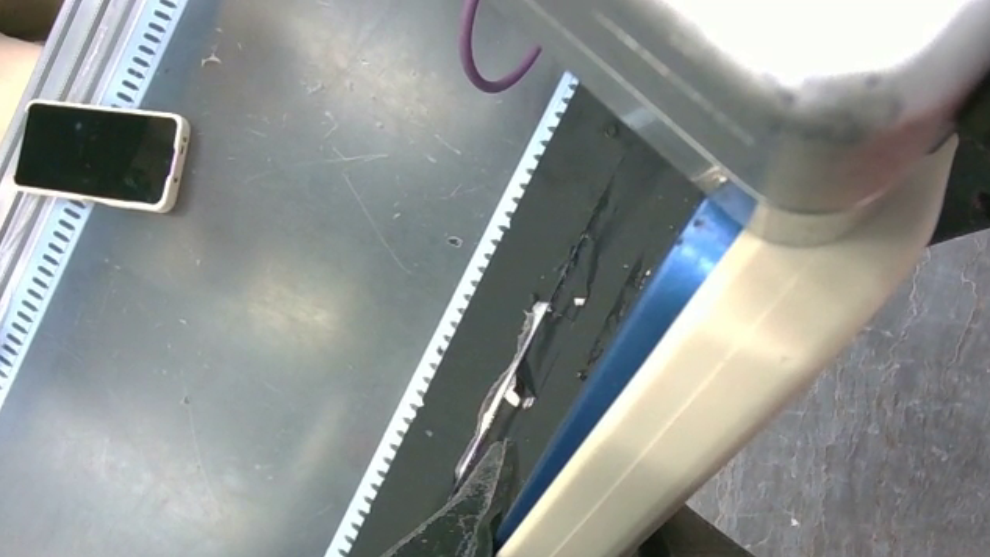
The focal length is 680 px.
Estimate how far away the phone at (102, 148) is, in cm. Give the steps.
Physical span ≈ 7.9 cm
Endpoints: (95, 201), (108, 108)
Apparent span = √((108 − 95)² + (201 − 108)²) = 94 px
Depth = focal length × physical span ÷ apparent span = 680 × 7.9 ÷ 94 = 57.1 cm
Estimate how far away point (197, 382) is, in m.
0.53
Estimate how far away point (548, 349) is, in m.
0.46
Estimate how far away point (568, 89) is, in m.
0.47
